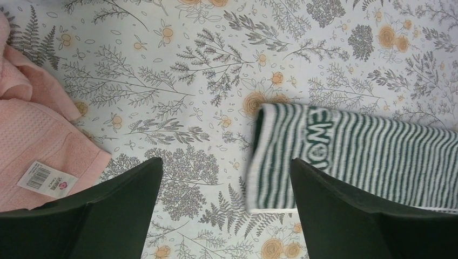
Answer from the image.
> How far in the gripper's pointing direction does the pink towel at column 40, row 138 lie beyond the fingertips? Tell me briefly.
Around 0.074 meters to go.
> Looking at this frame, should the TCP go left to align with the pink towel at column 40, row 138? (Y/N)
Y.
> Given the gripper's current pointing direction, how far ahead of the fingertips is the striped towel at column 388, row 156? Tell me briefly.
Looks like 0.170 meters.
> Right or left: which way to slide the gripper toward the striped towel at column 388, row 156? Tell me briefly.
From what I can see, right.
